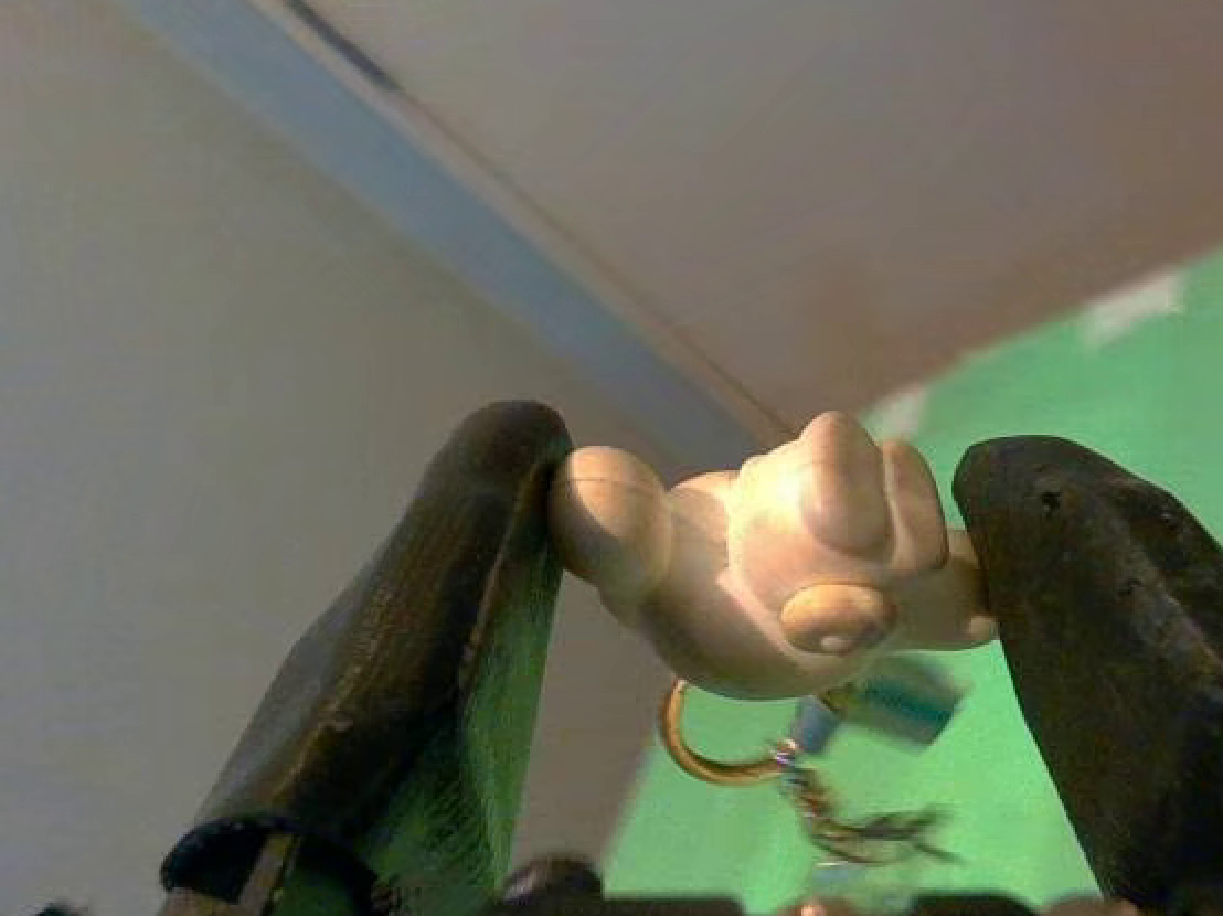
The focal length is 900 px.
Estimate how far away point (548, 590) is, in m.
0.09
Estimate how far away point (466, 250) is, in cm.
94.5
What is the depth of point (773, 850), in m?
0.35
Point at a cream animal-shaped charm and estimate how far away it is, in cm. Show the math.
Position in the image: (760, 550)
Edge pixels: (591, 586), (965, 534)
Size in the image = sqrt((965 - 591)^2 + (586 - 534)^2) = 378 px
Real size ≈ 4.1 cm
Distance = focal length * real size / size in the image = 900 * 4.1 / 378 = 9.8 cm
